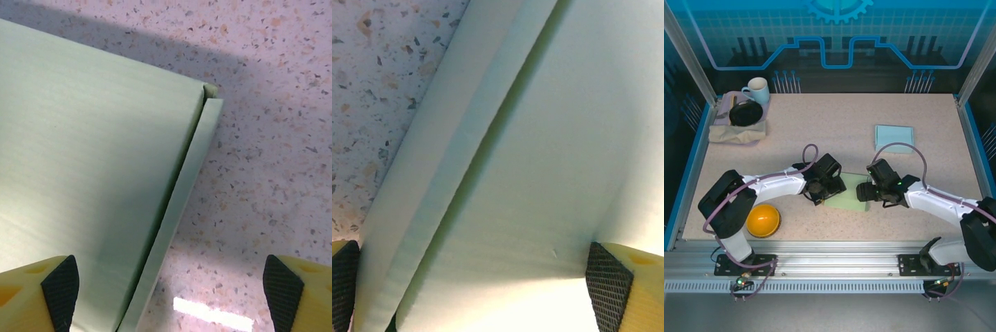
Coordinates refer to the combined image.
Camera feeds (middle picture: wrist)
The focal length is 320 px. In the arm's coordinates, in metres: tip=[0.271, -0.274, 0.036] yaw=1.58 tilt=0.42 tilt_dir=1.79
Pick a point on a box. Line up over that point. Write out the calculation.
Box: at (551, 133)
Spot straight below the gripper: (473, 258)
Error right in the image ≈ 0.015 m
Error up in the image ≈ 0.041 m
Image right, in the arm's axes = (cos(yaw), sin(yaw)) = (cos(1.58), sin(1.58)) = (-0.009, 1.000)
Image up, in the arm's axes = (-sin(yaw), cos(yaw)) = (-1.000, -0.009)
Move = error right · image right + error up · image up = 0.015 · (-0.009, 1.000) + 0.041 · (-1.000, -0.009) = (-0.041, 0.015) m
New position = tip + move = (0.271, -0.274) + (-0.041, 0.015) = (0.230, -0.259) m
Distance to move = √((-0.041)² + 0.015²) = 0.044 m
Lined up before the move (within 0.02 m)? 0.044 ≥ 0.02, so no
